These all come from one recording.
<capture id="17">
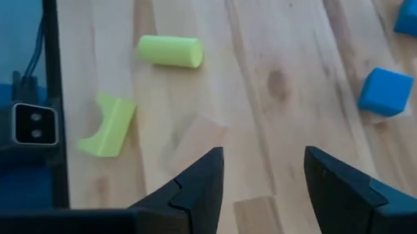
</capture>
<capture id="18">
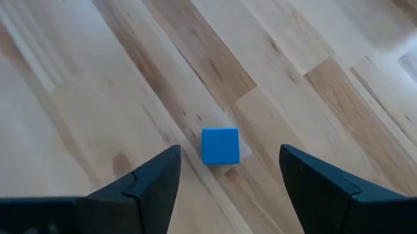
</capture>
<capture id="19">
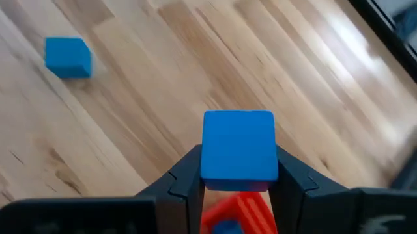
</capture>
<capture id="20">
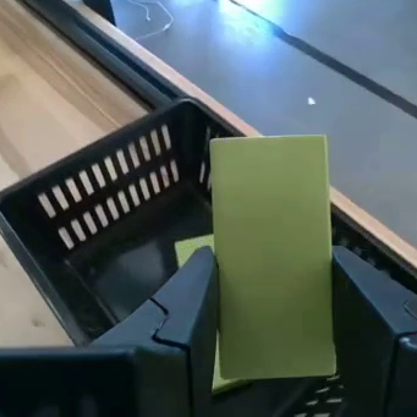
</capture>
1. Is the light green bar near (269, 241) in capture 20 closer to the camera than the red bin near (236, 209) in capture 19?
yes
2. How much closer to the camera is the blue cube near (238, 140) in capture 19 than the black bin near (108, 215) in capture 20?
13.0 centimetres
